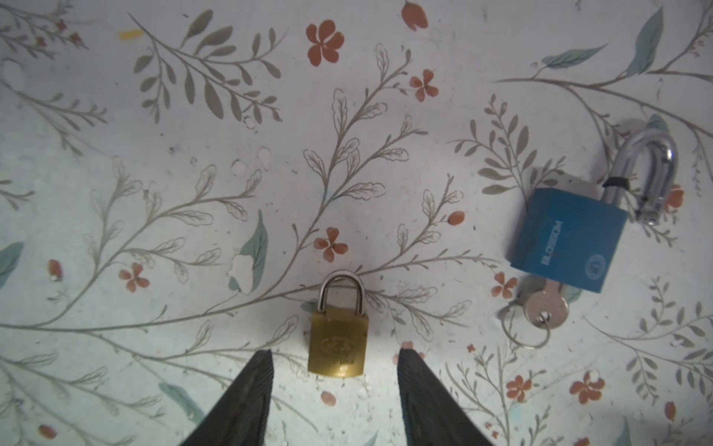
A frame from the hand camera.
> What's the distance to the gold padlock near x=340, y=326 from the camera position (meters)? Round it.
0.10 meters
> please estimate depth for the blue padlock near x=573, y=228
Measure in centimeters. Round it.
10 centimeters
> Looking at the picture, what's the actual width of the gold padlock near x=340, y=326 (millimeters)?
24 millimeters
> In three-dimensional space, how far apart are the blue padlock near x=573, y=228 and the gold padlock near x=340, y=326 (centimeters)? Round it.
10 centimeters
